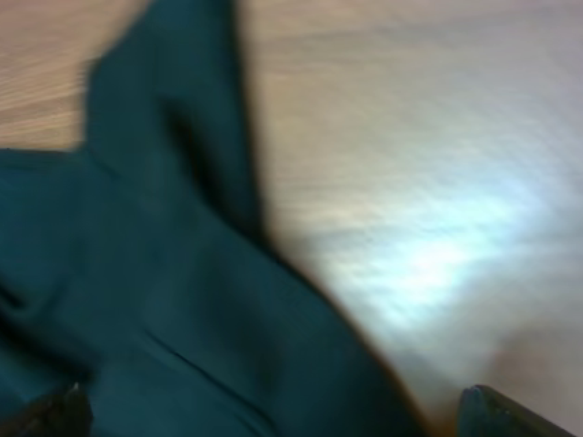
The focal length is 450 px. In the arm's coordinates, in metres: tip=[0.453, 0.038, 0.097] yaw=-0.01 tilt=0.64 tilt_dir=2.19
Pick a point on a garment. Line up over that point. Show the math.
Garment: pixel (49, 269)
Where the gripper would land: (371, 343)
Error right in the image ≈ -0.199 m
Error up in the image ≈ 0.032 m
Image right, in the arm's axes = (cos(yaw), sin(yaw)) = (cos(-0.01), sin(-0.01)) = (1.000, -0.010)
Image up, in the arm's axes = (-sin(yaw), cos(yaw)) = (0.010, 1.000)
Move = error right × image right + error up × image up = -0.199 × (1.000, -0.010) + 0.032 × (0.010, 1.000) = (-0.199, 0.034) m
Goal = tip + move = (0.453, 0.038) + (-0.199, 0.034) = (0.254, 0.072) m
Distance to move = √((-0.199)² + 0.034²) = 0.202 m
Lined up before moving (within 0.02 m)? 0.202 ≥ 0.02, so no
